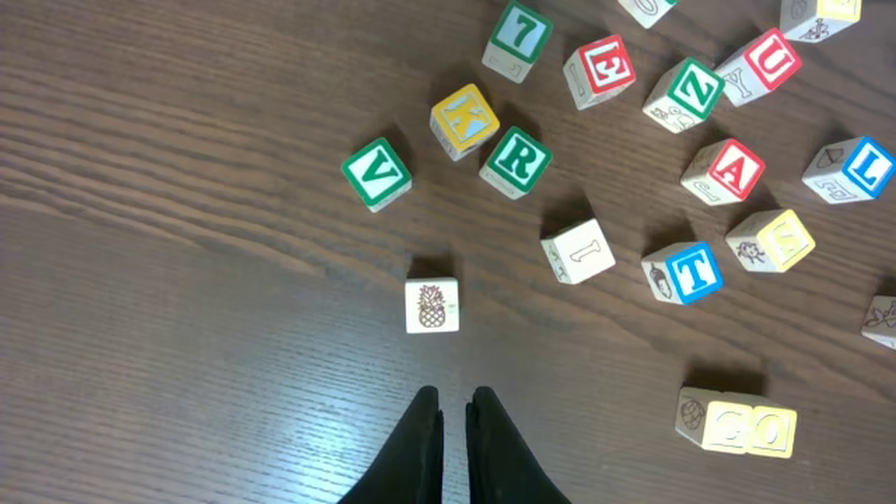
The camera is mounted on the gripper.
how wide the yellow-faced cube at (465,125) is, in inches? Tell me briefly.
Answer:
The width of the yellow-faced cube at (465,125) is 1.3 in.
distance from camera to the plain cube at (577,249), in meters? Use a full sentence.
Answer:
The plain cube at (577,249) is at a depth of 0.268 m.
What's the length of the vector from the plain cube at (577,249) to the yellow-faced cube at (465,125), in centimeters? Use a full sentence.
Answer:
The 3D distance between the plain cube at (577,249) and the yellow-faced cube at (465,125) comes to 9.8 cm.
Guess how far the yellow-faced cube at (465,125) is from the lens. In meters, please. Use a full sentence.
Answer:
From the viewpoint of this photo, the yellow-faced cube at (465,125) is 0.262 m away.
